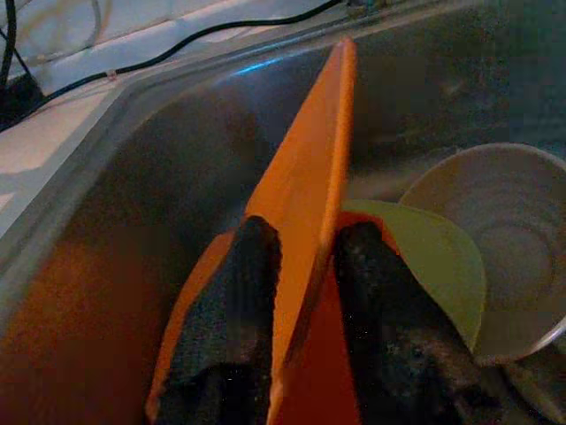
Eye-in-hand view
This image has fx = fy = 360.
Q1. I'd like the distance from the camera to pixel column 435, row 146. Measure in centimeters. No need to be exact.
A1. Roughly 37 cm from the viewpoint.

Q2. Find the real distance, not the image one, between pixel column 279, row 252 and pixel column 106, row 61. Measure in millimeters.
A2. Approximately 434 mm.

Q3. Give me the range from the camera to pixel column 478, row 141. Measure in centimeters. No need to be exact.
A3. Its depth is about 36 cm.

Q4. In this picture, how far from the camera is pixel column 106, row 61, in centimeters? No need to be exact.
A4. 42 cm from the camera.

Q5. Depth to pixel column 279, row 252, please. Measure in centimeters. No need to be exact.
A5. Looks like 9 cm.

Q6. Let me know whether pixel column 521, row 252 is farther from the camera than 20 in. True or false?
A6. false

